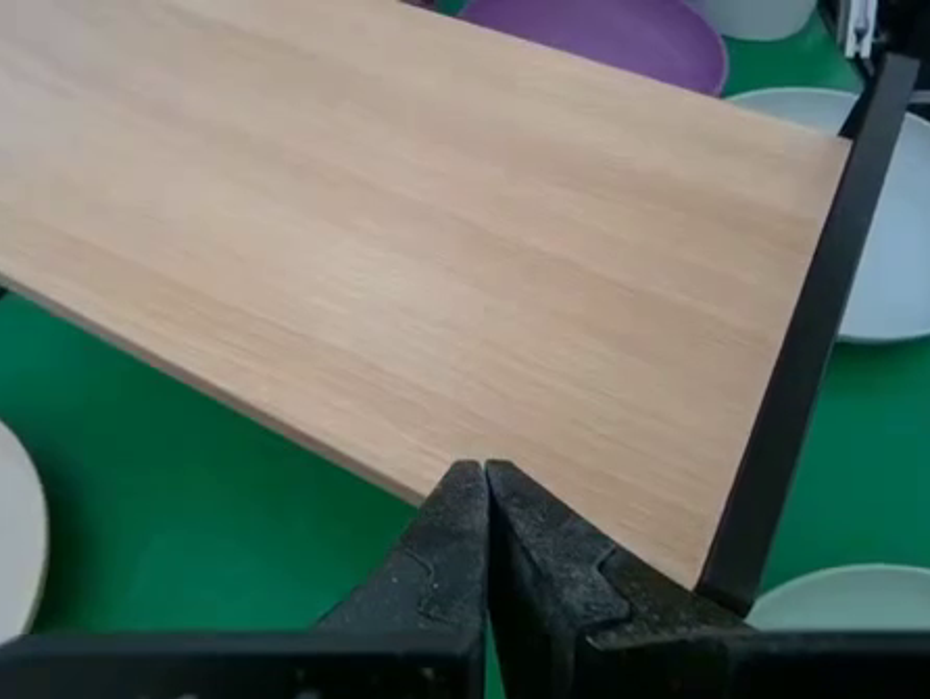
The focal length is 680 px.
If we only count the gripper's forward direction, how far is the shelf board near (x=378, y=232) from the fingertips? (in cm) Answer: 13.1 cm
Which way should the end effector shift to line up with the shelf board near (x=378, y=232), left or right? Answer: left
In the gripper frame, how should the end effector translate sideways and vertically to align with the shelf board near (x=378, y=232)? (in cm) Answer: 2.5 cm to the left, 2.5 cm up
